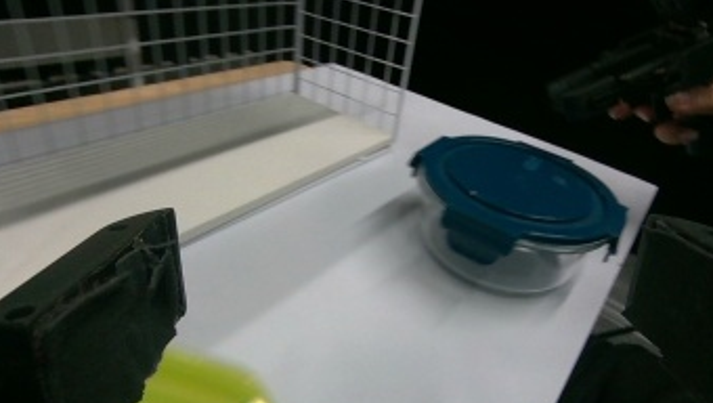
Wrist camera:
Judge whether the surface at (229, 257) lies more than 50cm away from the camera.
no
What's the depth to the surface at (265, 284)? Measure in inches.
11.9
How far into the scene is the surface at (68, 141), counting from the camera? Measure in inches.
16.6
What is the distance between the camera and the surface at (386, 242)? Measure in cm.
36.1
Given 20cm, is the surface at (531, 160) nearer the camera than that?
no
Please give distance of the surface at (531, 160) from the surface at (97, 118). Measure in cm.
42.7
